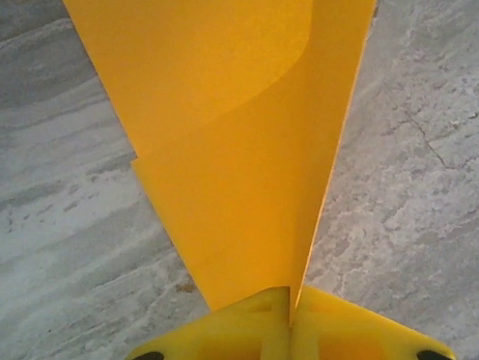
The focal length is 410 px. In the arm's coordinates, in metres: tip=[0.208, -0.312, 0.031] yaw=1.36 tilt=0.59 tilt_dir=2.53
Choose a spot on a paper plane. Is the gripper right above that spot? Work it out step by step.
Paper plane: at (246, 115)
Going straight down, the gripper lands at: (272, 294)
Gap right in the picture ≈ -0.008 m
Gap up in the picture ≈ 0.047 m
Picture right, in the arm's axes = (cos(yaw), sin(yaw)) = (cos(1.36), sin(1.36)) = (0.209, 0.978)
Picture up, in the arm's axes = (-sin(yaw), cos(yaw)) = (-0.978, 0.209)
Move = gap right * picture right + gap up * picture up = -0.008 * (0.209, 0.978) + 0.047 * (-0.978, 0.209) = (-0.048, 0.002) m
New position = tip + move = (0.208, -0.312) + (-0.048, 0.002) = (0.160, -0.310) m
Distance to move = sqrt((-0.048)^2 + 0.002^2) = 0.048 m
Lined up (within 0.02 m)? 0.048 >= 0.02, so no
